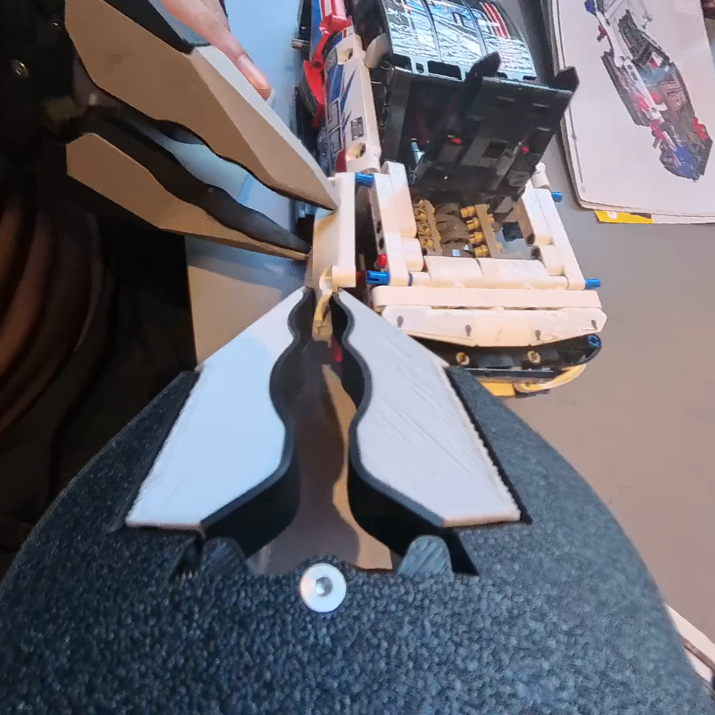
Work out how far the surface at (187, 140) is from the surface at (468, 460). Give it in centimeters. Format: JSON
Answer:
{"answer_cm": 19.3}
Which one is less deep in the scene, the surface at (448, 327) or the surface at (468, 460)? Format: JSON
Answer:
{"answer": "surface at (468, 460)"}
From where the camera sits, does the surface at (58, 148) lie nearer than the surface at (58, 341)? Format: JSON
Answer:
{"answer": true}
